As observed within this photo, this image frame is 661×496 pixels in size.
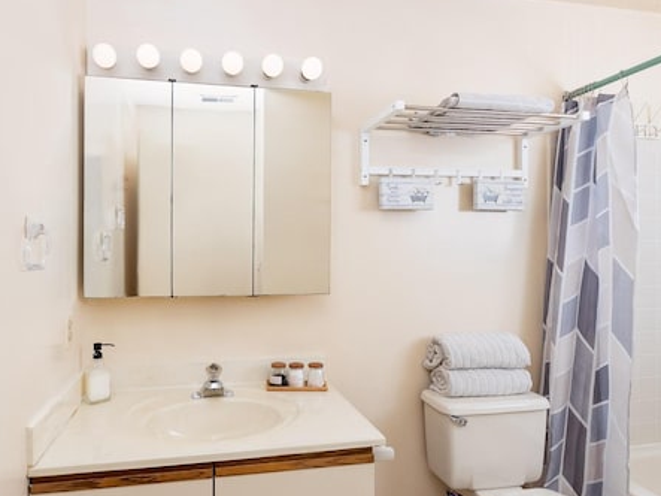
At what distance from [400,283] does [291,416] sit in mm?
735

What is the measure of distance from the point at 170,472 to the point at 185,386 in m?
0.61

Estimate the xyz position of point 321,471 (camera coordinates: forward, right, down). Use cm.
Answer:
(138, -2, 60)

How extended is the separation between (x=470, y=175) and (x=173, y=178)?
1.16 m

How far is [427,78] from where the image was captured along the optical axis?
211cm

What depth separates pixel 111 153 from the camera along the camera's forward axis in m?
1.73

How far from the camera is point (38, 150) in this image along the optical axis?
1285 mm

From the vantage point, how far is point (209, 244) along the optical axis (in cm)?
181

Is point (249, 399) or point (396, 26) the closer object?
point (249, 399)

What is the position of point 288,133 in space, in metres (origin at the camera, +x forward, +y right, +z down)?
(1.87, -0.15, -0.41)

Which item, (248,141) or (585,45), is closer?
(248,141)

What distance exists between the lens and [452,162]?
2135mm

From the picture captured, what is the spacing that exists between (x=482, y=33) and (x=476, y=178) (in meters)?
0.60

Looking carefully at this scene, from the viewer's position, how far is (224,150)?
5.97 ft

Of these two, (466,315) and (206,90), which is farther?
(466,315)

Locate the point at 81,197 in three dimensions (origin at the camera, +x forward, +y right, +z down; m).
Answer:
(1.72, -0.82, -0.16)

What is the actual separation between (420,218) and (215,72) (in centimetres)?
95

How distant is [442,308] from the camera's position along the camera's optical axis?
83.1 inches

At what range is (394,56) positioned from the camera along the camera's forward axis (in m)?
2.08

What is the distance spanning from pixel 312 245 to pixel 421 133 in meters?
0.66

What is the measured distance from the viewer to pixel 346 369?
2.02 metres
